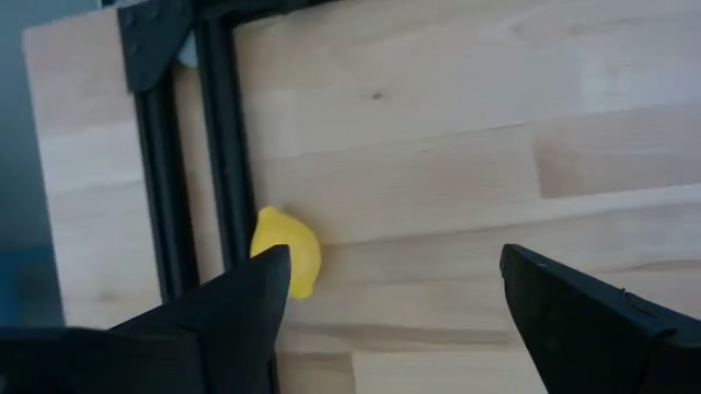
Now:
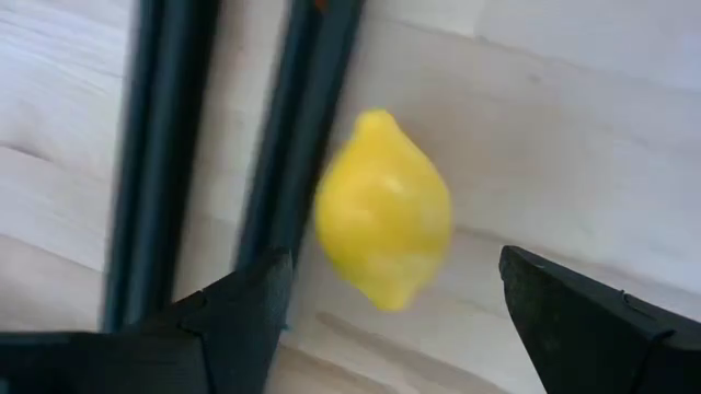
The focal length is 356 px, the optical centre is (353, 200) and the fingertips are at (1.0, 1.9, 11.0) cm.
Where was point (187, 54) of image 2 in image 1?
[175, 211]
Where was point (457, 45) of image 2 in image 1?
[300, 161]
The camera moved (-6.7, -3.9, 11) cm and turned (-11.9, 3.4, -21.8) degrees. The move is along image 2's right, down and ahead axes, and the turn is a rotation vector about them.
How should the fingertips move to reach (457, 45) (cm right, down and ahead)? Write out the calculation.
In image 1: (300, 161)
Lens distortion: small
With the camera's turn undone = (300, 161) rotated by (11.9, -3.4, 21.8) degrees = (309, 62)
Parallax in x = 309 − 457 = -148 px
Pixels from centre = 309 − 353 = -44 px
Depth = (focal length × move right − pixels from centre × move ahead) / parallax = (356 × (-6.7) − (-44) × 11) / (-148) = (-2385.2 − (-484)) / (-148) = -1901.2 / (-148) = 12.8 cm
Right of the camera = (x − centre x) × depth / focal length = (457 − 353) × 12.8 / 356 = 3.7 cm
Down from the camera = (y − centre y) × depth / focal length = (45 − 200) × 12.8 / 356 = -5.6 cm
From the fingertips = (right, down, depth) − fingertips = (3.7, -5.6, 12.8) − (1.0, 1.9, 11.0) = (2.7, -7.5, 1.8) cm
Would closing now pinch that exact spot? no
